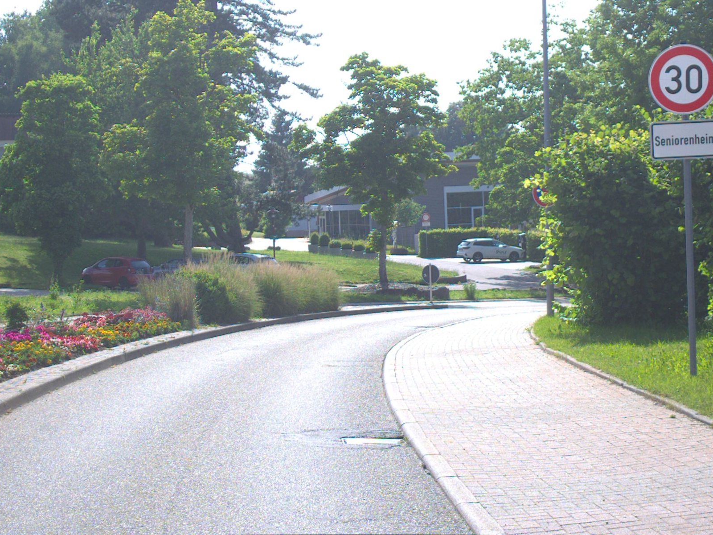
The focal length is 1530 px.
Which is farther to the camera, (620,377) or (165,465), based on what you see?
(620,377)

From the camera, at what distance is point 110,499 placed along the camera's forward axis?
9426 mm

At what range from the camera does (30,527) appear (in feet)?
27.9

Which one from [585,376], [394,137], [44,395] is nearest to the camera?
[44,395]

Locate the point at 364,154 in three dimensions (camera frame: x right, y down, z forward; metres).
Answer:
(0.33, -4.35, 59.27)

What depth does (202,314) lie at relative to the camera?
27885mm

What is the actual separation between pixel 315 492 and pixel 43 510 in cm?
170

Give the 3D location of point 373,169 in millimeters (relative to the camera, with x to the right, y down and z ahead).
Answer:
(664, -3786, 59279)

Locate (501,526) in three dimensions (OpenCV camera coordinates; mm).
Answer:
(791, 1399, 8322)

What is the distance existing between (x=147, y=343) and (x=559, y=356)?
692 cm

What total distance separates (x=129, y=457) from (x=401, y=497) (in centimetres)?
280

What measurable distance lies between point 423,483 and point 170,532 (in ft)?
7.14

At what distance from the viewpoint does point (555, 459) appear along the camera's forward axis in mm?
10686

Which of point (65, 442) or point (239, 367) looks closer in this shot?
point (65, 442)

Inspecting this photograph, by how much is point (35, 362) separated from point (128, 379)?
141 cm

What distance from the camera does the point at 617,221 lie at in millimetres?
22117

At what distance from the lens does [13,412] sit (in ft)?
44.7

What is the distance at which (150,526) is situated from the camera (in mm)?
8435

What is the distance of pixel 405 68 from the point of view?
6020 centimetres

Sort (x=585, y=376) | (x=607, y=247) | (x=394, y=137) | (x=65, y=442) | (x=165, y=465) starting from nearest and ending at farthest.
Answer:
1. (x=165, y=465)
2. (x=65, y=442)
3. (x=585, y=376)
4. (x=607, y=247)
5. (x=394, y=137)

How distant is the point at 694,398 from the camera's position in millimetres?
12747

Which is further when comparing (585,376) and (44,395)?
(585,376)

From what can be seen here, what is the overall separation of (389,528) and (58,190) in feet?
192
